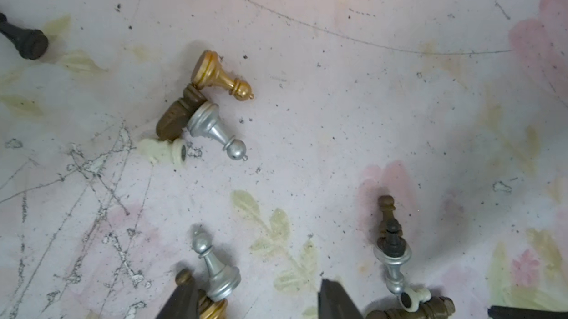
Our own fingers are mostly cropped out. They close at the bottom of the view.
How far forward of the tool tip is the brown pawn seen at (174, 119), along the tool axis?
11.2 centimetres.
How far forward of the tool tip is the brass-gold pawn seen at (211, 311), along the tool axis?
6.3 centimetres.
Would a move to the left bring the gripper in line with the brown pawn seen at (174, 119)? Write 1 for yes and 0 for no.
1
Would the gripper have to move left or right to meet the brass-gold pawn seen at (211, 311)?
Left.
